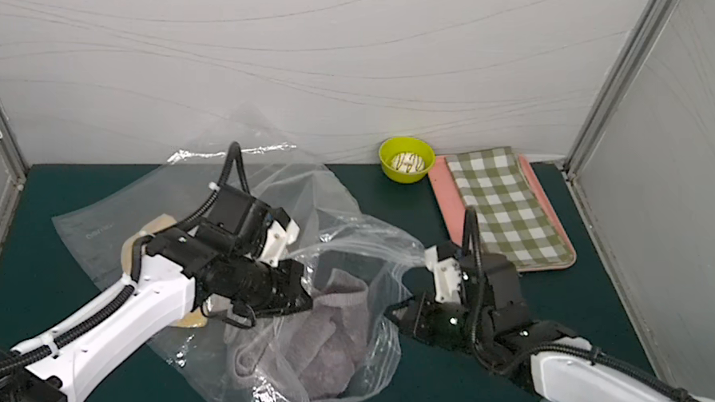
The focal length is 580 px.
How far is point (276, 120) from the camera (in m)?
1.180
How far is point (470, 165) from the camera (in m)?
1.237
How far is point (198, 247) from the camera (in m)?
0.639
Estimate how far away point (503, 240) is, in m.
1.112
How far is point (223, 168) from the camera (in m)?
0.695
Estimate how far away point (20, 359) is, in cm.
45.6
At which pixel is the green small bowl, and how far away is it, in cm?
(404, 159), 121.3 cm
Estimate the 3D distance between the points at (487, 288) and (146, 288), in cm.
40.2
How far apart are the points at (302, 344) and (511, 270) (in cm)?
31.3
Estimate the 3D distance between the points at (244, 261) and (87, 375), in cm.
27.3
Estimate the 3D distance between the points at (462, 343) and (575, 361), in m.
0.175
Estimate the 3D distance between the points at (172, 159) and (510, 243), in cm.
69.7
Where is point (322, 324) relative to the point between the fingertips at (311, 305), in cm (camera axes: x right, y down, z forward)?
1.8, 3.3, 3.1
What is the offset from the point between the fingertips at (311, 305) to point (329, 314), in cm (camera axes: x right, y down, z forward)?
3.0, 1.9, 4.0
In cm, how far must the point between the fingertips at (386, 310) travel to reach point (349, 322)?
6.0
